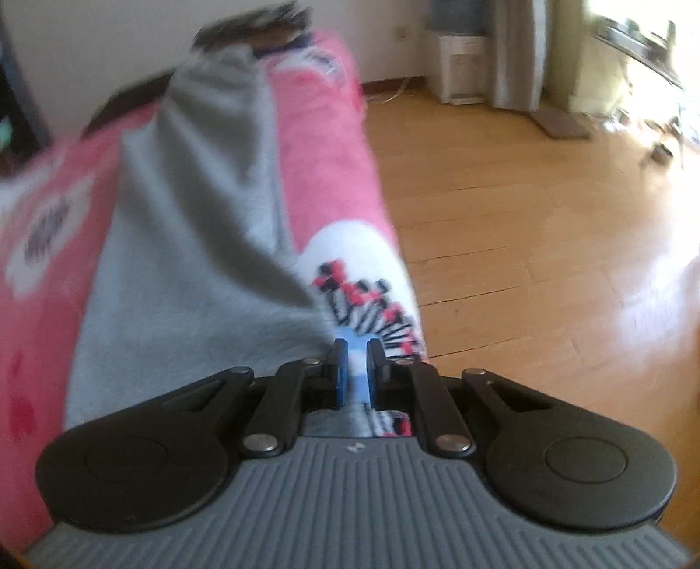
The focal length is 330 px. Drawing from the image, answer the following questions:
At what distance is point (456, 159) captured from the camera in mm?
1083

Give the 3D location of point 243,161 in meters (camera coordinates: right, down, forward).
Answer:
(-0.104, -0.108, 0.273)

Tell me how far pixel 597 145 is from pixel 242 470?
1.663 metres

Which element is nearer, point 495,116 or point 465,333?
point 465,333

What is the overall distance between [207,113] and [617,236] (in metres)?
1.131

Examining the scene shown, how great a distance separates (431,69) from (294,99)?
1.320 metres

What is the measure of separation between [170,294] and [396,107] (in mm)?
1474

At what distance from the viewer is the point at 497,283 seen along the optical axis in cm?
76.4

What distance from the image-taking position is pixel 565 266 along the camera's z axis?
0.762 metres

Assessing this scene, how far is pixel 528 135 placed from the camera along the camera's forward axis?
1.155m

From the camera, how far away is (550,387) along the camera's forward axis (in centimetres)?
58.8

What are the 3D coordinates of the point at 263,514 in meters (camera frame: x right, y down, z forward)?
(-0.015, 0.037, 0.040)

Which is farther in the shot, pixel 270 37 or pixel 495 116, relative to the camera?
pixel 495 116

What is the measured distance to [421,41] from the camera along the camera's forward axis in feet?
4.246

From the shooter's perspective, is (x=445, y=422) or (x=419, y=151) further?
(x=419, y=151)

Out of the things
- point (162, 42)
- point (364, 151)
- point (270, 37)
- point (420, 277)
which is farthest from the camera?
point (162, 42)

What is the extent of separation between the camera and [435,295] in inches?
30.28

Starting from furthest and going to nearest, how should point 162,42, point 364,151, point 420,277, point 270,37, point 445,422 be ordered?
point 162,42
point 420,277
point 270,37
point 364,151
point 445,422

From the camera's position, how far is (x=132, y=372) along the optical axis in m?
0.171

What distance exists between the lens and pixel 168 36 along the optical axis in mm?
1089

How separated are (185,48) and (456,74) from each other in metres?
1.348

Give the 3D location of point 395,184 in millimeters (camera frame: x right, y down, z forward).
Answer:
(126, -310, 1031)

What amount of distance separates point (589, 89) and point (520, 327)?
135.9cm
